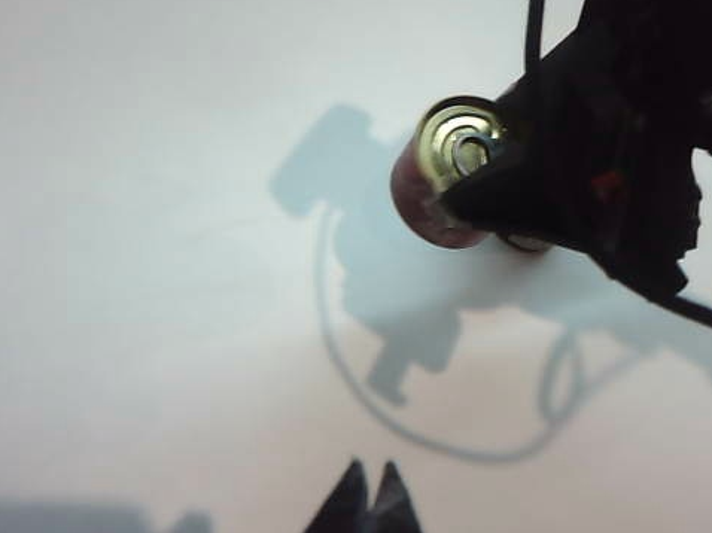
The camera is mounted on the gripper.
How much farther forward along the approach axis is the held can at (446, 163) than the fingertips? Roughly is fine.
Approx. 0.17 m.
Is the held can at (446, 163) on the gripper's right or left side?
Right!
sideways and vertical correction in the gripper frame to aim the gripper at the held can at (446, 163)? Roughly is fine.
Right 0.01 m / down 0.03 m.
